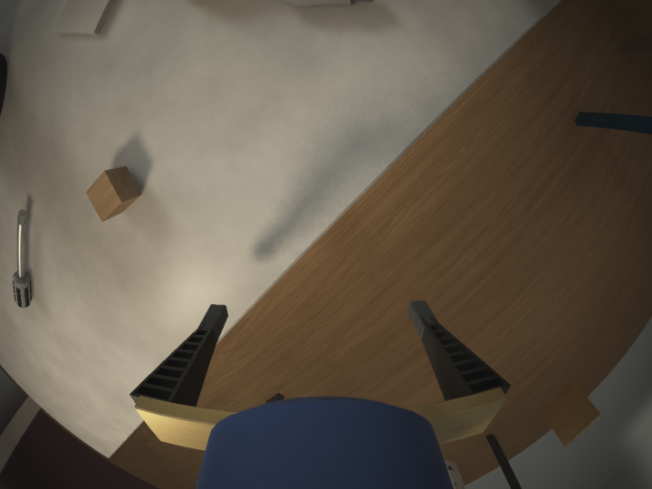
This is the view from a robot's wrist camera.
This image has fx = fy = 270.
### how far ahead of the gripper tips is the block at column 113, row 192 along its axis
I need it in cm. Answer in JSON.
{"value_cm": 0.8}

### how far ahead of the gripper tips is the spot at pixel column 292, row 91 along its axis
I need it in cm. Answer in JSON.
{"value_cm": 3.2}

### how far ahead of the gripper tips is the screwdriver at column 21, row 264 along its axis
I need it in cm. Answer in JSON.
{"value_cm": 1.3}

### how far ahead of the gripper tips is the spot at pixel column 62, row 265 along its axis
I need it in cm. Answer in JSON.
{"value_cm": 2.7}

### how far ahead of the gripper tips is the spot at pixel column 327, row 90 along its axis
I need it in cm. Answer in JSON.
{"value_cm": 3.2}

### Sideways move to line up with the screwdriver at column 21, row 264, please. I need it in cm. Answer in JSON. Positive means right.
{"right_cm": -27.2}

